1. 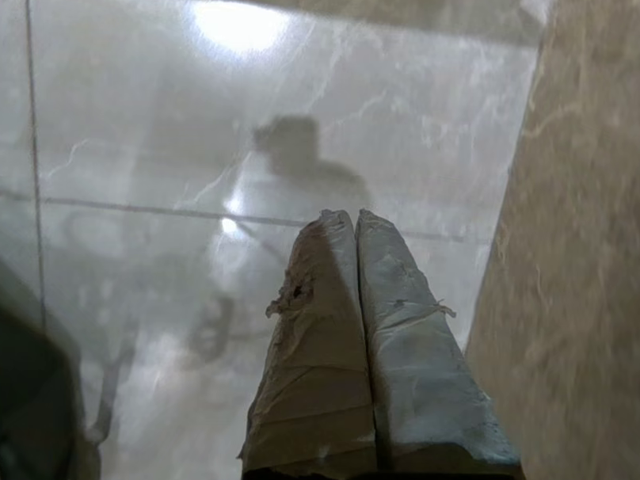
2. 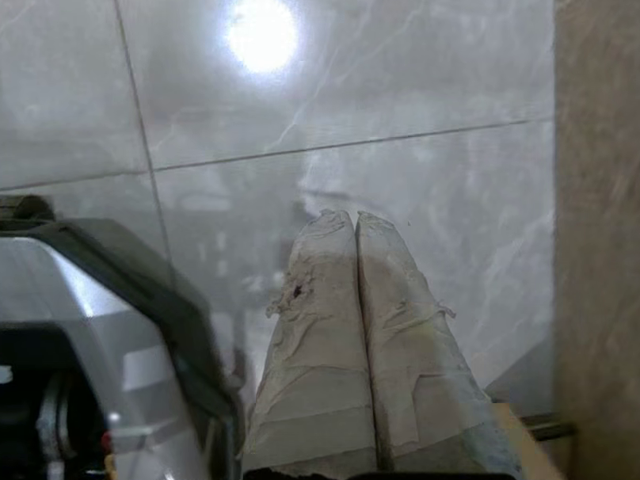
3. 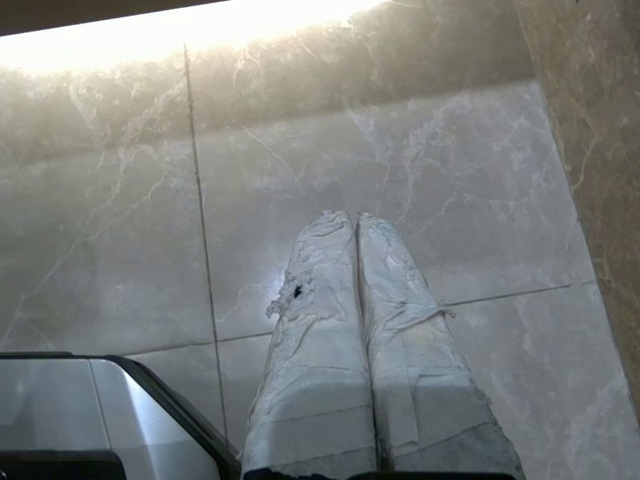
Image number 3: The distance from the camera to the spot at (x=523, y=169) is 80.7 cm.
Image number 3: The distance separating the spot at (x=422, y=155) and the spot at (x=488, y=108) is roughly 13.7 cm.
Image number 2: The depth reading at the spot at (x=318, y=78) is 69.2 cm.
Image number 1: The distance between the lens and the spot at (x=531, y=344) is 57.1 cm.
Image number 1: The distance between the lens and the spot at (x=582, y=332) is 48.7 cm.
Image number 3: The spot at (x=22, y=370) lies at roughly 48.5 cm from the camera.
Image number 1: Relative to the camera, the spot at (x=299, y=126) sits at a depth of 60.1 cm.
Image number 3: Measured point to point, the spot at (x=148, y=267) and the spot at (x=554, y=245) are 61.1 cm apart.
